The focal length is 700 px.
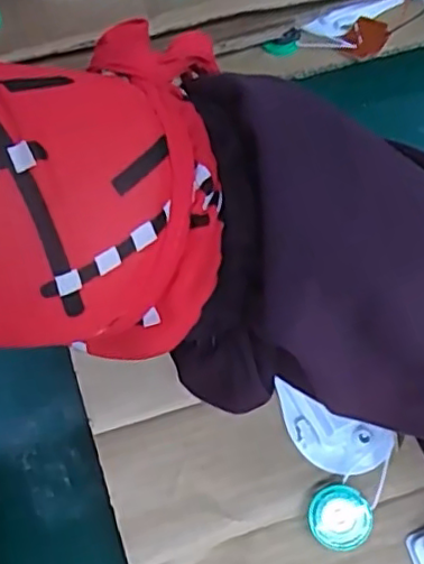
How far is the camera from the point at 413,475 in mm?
342

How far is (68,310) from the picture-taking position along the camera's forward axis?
0.19 metres

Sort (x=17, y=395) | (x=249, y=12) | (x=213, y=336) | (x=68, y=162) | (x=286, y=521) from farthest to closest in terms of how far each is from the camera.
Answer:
(x=249, y=12) > (x=17, y=395) > (x=286, y=521) > (x=213, y=336) > (x=68, y=162)

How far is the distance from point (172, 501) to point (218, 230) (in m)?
0.17

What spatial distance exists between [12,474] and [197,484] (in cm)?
9.6

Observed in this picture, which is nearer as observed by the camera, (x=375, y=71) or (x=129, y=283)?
(x=129, y=283)

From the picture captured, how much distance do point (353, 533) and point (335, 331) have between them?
0.16 m

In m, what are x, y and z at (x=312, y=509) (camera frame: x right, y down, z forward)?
(0.047, 0.107, 0.328)

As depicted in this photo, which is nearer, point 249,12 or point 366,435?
point 366,435

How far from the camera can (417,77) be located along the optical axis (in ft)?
1.57

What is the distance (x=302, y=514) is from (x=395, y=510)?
0.149 feet

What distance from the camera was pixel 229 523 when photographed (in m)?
0.32

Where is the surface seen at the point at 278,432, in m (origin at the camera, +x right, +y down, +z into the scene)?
(0.033, 0.075, 0.346)

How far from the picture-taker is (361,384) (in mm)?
226

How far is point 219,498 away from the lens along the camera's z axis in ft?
1.08

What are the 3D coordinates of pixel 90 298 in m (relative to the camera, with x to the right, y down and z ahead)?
(-0.033, 0.005, 0.191)

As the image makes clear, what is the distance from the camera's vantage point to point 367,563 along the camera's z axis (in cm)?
32.1

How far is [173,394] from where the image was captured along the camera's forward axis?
1.159 feet

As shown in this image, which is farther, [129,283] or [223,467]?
[223,467]

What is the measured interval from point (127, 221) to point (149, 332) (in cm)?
4.1

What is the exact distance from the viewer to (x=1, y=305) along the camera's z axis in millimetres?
185

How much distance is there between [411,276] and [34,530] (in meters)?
0.24

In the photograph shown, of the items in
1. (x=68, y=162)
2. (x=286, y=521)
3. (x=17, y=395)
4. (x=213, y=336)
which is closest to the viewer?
(x=68, y=162)
